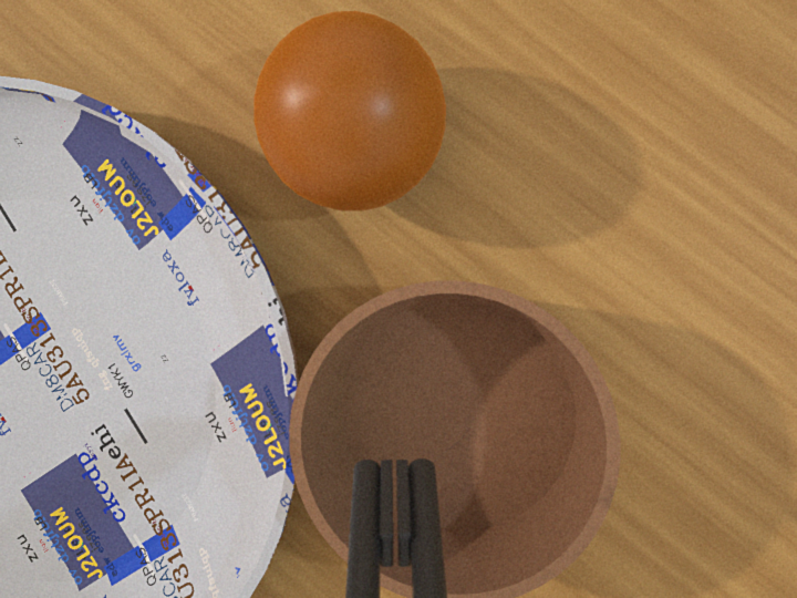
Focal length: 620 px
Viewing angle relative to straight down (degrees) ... 9 degrees
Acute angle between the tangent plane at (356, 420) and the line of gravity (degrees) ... 90 degrees
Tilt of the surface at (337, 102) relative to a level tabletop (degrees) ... 10 degrees
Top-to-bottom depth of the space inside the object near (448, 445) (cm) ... 3 centimetres
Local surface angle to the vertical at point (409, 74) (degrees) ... 40 degrees
